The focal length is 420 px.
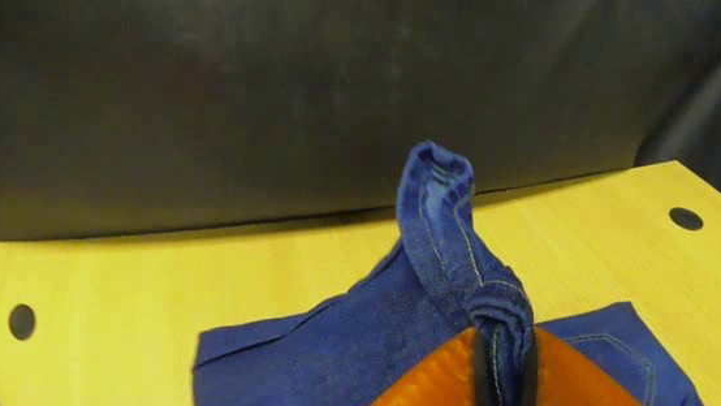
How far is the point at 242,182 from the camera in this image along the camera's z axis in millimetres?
401

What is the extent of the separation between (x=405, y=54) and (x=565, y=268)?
303mm

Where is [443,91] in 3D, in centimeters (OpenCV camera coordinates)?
(7.5, -12.0, 37.8)

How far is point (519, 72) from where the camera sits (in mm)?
379

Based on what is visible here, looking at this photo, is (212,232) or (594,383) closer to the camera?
(594,383)

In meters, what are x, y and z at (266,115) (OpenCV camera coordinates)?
(-0.086, -0.082, 0.353)

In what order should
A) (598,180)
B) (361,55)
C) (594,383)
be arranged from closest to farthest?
(594,383)
(361,55)
(598,180)

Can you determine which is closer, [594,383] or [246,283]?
[594,383]

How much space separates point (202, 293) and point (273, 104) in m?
0.22

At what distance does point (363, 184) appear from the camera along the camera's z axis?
0.44 m

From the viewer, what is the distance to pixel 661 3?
344mm

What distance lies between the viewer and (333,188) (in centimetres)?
43.2

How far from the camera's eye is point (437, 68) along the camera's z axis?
1.174 ft

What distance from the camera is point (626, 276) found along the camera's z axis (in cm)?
38.5

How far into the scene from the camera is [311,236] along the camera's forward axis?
1.535 feet

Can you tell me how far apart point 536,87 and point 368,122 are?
7.36 inches

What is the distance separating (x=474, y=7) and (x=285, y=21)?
16.5 centimetres
